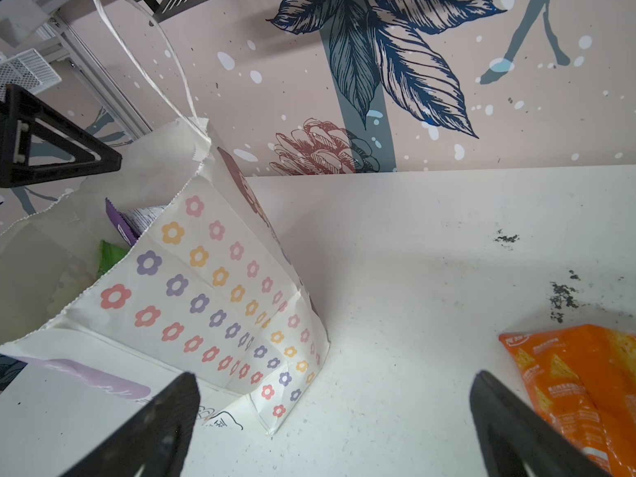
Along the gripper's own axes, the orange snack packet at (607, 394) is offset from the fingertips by 0.208 metres right, 0.113 metres down and 0.069 metres forward.
